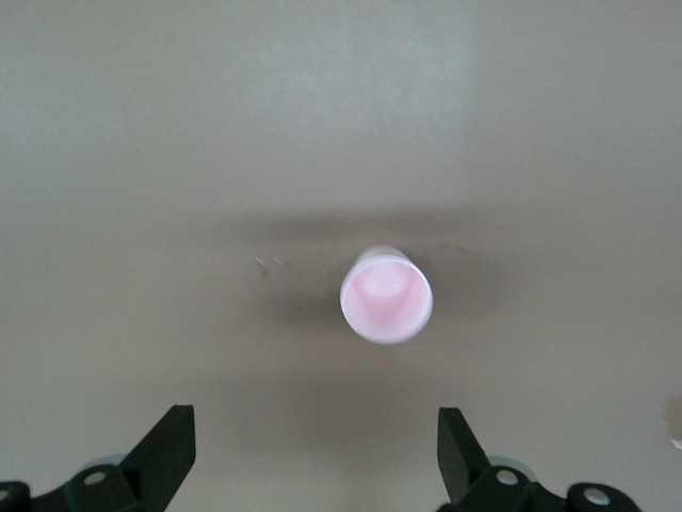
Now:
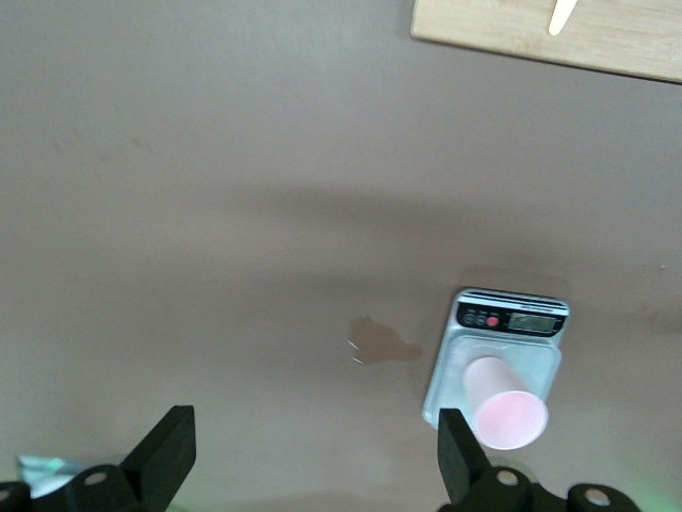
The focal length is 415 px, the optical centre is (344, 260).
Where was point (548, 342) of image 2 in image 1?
out of view
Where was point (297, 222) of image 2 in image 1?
[612, 304]
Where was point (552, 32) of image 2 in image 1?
out of view
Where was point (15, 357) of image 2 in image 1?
[297, 476]
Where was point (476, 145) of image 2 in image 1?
out of view
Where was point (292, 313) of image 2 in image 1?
[599, 401]
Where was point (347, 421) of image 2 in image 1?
out of view
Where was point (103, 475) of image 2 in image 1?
on the gripper
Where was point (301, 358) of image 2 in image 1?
[605, 451]
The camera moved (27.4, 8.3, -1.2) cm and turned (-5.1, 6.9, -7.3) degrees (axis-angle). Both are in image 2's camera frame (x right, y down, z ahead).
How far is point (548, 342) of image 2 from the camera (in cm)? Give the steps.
Match in image 1: out of view, so can't triangulate
Depth by eye: about 50.5 cm
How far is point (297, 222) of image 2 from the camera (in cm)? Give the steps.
Match in image 1: (612, 304)
Lens distortion: small
Without the rotation = (612, 304) rotated by (5.1, -6.9, 7.3) degrees = (539, 293)
Parallax in x = 539 - 297 = 242 px
Pixels from centre = 539 - 344 = 195 px
Depth = (focal length * move right - pixels from centre * move ahead) / parallax = (415 * 27.4 - 195 * (-1.2)) / 242 = (11371 - (-234)) / 242 = 11605 / 242 = 48.0 cm
